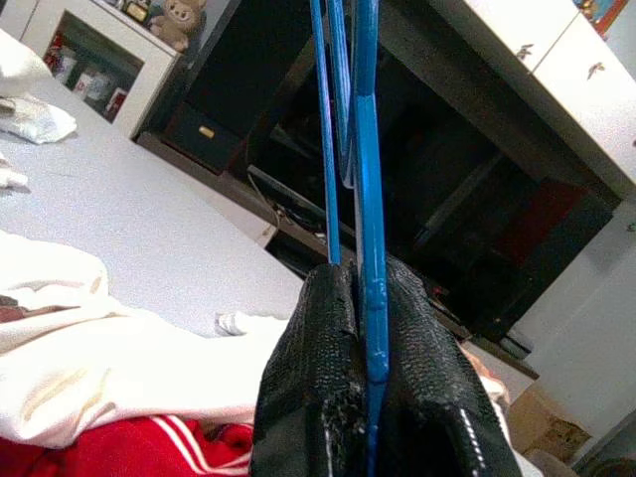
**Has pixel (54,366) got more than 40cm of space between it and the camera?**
No.

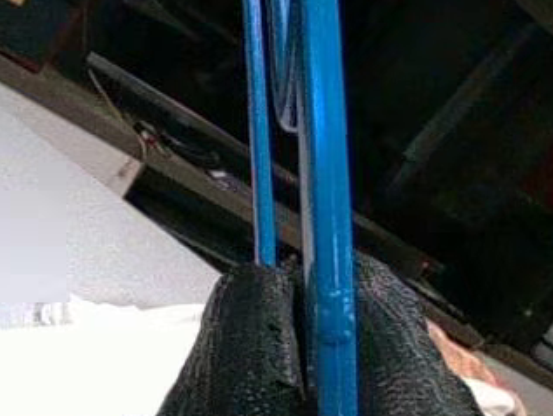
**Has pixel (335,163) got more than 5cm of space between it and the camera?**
Yes.

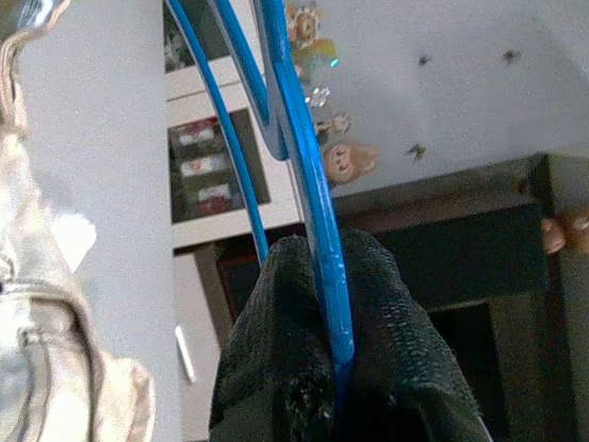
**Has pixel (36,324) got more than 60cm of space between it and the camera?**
No.

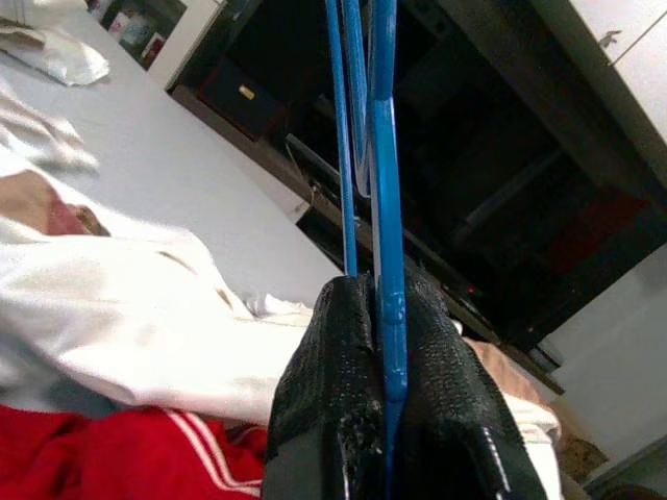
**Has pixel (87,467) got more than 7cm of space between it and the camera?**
Yes.

